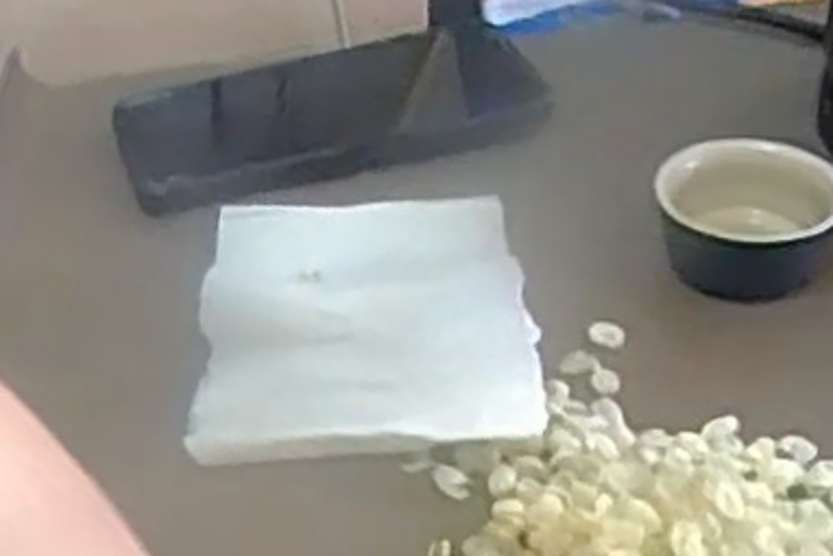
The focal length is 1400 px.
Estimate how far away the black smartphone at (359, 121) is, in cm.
55.8
